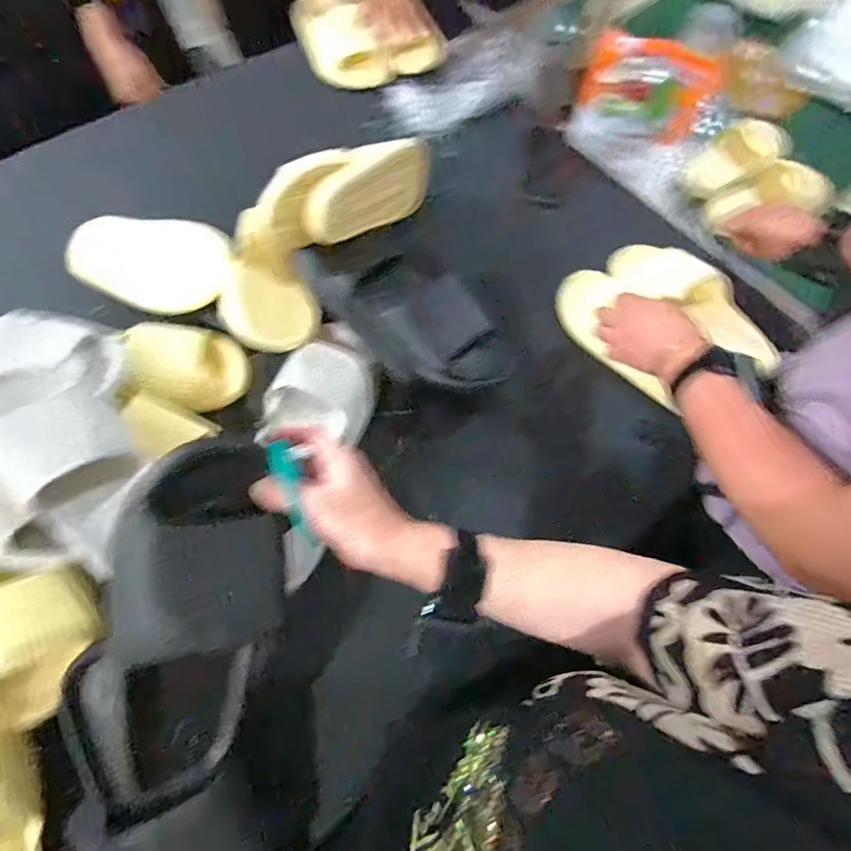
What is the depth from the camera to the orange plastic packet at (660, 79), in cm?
79.0
